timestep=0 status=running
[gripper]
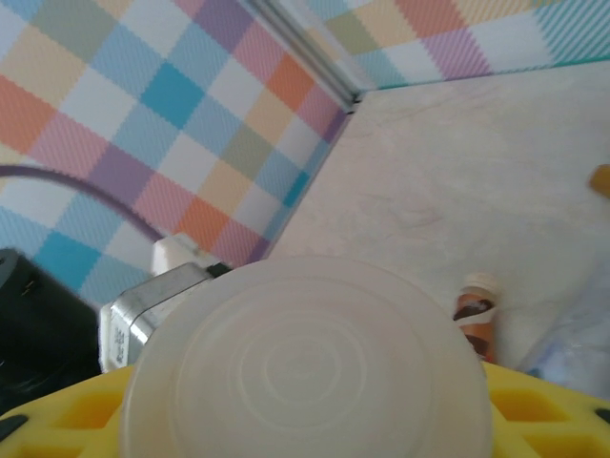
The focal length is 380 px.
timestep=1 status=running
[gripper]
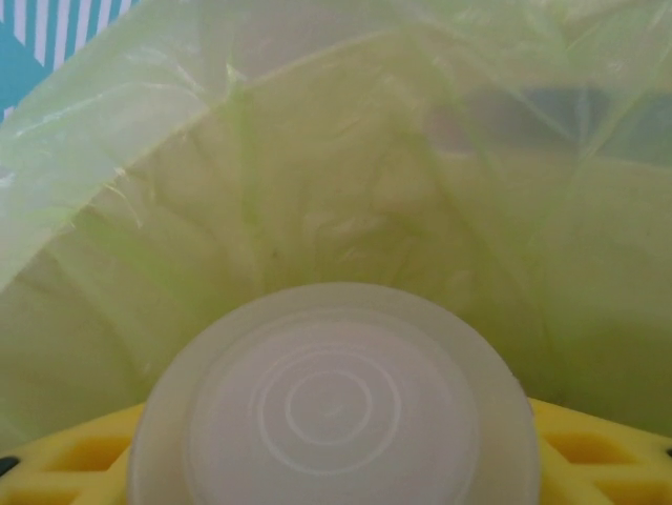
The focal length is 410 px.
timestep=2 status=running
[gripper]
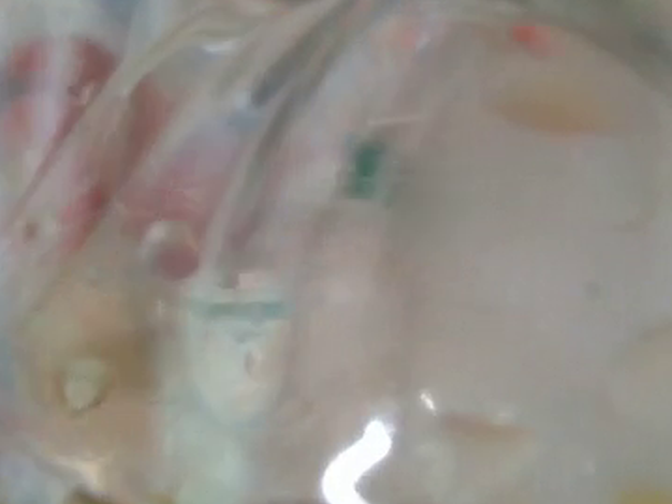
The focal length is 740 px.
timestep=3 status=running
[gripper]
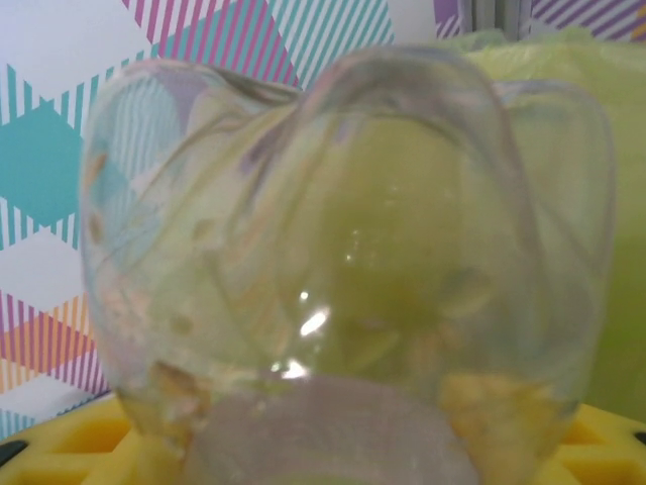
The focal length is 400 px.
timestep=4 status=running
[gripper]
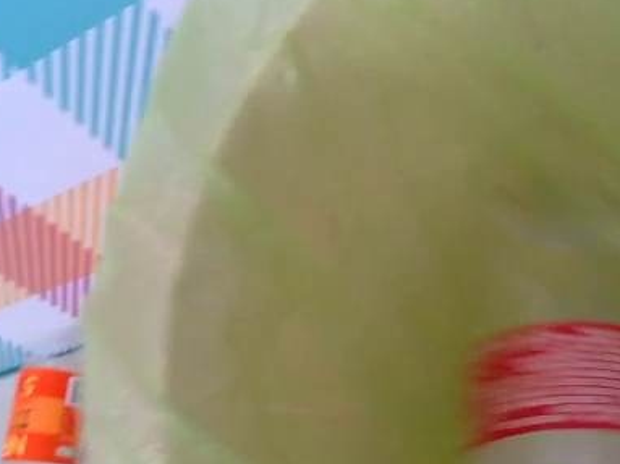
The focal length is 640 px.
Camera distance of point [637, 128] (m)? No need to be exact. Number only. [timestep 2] 0.14
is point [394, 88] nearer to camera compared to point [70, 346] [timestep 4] Yes.
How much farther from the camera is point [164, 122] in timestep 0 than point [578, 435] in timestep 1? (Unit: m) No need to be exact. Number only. 0.60
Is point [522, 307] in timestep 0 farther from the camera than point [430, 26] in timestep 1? Yes.
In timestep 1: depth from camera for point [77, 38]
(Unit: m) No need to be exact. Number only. 0.22
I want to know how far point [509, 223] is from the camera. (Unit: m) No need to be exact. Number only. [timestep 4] 0.24
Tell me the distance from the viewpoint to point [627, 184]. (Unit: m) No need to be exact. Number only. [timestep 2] 0.14
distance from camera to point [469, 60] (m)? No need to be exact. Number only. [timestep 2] 0.15
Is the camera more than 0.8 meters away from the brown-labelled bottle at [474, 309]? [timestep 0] No.
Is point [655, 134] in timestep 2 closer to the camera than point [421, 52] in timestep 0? Yes.
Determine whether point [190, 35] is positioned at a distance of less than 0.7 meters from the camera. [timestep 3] Yes.
